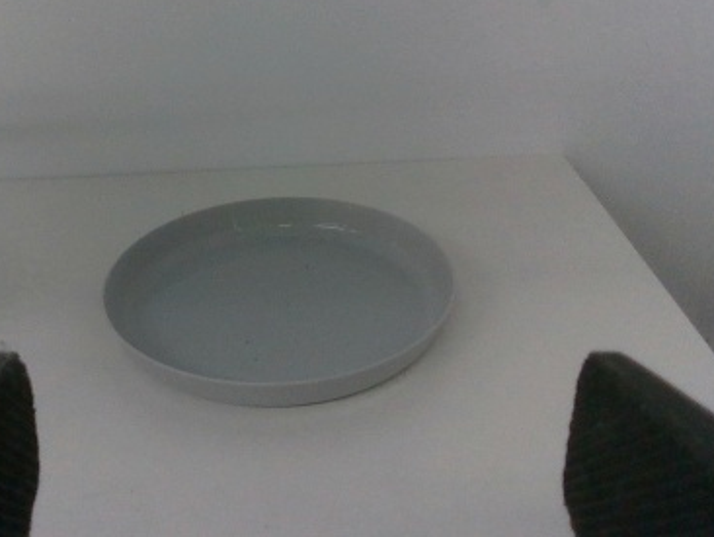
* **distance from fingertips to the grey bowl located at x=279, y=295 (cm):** 37.2
